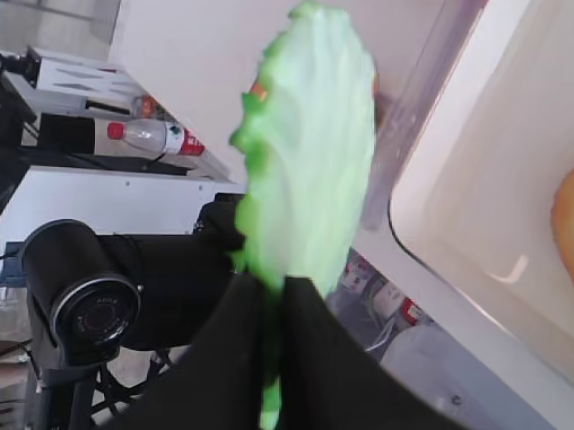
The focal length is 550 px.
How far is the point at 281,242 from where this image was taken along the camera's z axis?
0.408 feet

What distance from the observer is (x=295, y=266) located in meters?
0.13

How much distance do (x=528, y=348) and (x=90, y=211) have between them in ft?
2.74

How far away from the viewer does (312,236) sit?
0.13m

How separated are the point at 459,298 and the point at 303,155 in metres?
0.23

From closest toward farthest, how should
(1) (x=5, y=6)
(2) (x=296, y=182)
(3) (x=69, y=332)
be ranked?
(2) (x=296, y=182), (3) (x=69, y=332), (1) (x=5, y=6)

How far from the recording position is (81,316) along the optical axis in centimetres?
38.6

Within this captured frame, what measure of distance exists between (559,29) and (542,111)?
0.04 metres

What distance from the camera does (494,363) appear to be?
0.32 meters

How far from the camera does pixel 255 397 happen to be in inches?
3.70

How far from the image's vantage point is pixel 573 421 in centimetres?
28.3

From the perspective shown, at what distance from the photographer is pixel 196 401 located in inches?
2.82

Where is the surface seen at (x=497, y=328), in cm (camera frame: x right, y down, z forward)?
(11.6, 6.3, 31.2)

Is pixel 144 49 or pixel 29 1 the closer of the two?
pixel 144 49

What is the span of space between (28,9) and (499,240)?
289.1 cm

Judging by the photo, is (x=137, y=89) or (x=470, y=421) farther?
(x=137, y=89)

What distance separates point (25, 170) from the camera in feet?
1.13

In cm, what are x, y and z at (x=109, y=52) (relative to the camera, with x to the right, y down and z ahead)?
(-84.6, -77.4, 259.3)

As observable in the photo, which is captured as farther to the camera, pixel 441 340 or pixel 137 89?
pixel 137 89

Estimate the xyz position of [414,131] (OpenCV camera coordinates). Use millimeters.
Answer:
(81, -53, 353)

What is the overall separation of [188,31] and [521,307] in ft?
1.37

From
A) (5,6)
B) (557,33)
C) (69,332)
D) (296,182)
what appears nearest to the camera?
(296,182)

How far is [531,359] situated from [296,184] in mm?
228
